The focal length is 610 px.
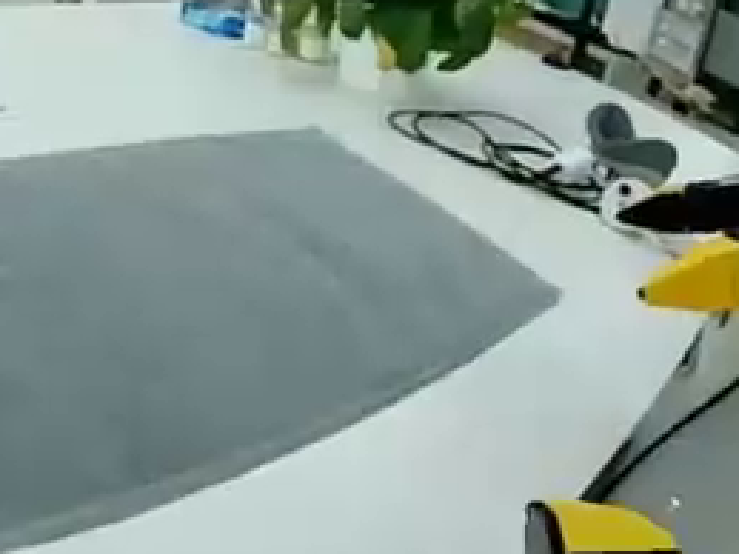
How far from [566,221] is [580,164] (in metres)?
0.122

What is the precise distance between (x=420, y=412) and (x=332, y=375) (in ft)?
0.179

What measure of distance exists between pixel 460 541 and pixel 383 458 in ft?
0.196

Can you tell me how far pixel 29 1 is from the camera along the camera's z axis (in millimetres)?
2245

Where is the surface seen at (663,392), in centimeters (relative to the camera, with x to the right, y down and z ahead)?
(23.7, 9.2, 43.3)

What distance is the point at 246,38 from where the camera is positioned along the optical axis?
37.51 inches

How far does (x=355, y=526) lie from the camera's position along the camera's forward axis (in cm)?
26.0

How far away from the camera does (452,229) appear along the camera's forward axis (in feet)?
1.777

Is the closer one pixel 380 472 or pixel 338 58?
pixel 380 472

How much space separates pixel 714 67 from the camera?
514.6 centimetres

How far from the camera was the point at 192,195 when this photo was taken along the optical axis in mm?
468

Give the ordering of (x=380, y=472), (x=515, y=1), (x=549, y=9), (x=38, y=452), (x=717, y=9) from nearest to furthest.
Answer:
1. (x=38, y=452)
2. (x=380, y=472)
3. (x=515, y=1)
4. (x=549, y=9)
5. (x=717, y=9)

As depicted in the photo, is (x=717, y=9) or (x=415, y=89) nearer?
(x=415, y=89)

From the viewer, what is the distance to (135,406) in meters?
0.277

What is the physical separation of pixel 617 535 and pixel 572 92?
4.689 ft

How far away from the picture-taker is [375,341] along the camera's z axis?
1.234 ft

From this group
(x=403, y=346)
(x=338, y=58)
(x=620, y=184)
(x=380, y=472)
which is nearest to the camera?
(x=380, y=472)

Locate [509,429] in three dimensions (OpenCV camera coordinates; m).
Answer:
(0.085, 0.089, 0.343)

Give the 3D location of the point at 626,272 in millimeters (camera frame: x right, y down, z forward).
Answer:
(262, -1, 572)

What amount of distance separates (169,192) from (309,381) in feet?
0.724

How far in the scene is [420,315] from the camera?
414 mm

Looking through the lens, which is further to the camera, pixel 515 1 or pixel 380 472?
pixel 515 1

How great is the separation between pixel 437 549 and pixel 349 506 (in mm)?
47
